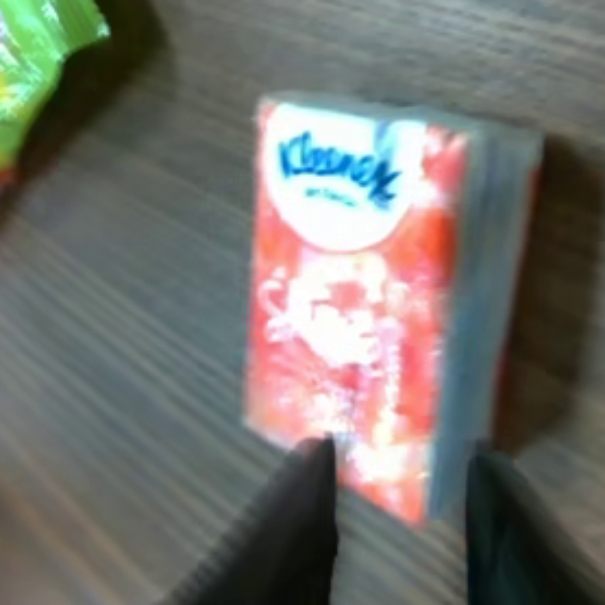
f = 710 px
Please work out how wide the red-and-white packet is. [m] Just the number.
0.048

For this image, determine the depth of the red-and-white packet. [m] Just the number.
0.111

